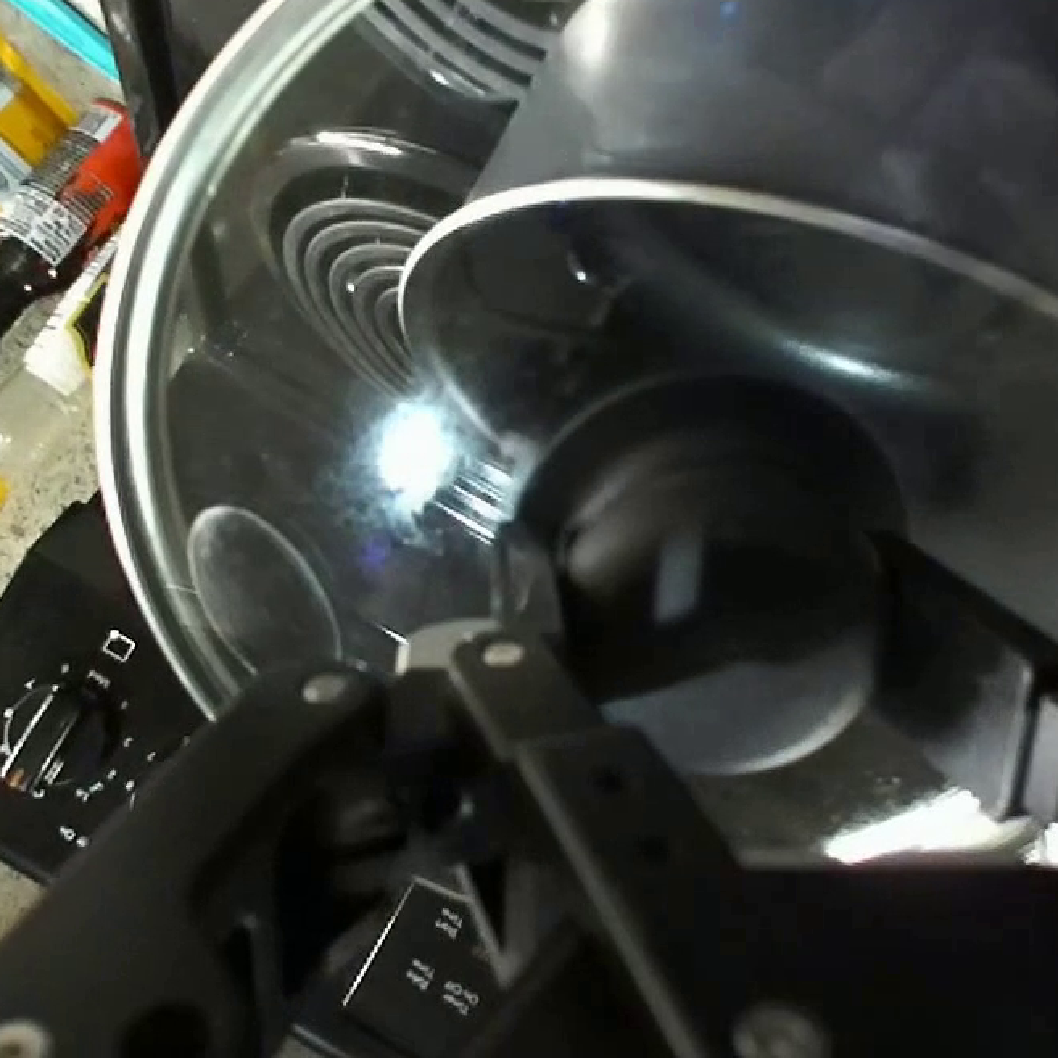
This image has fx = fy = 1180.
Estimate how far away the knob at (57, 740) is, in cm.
59.5
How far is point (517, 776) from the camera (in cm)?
10.0
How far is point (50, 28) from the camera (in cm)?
55.3
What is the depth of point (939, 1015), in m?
0.081
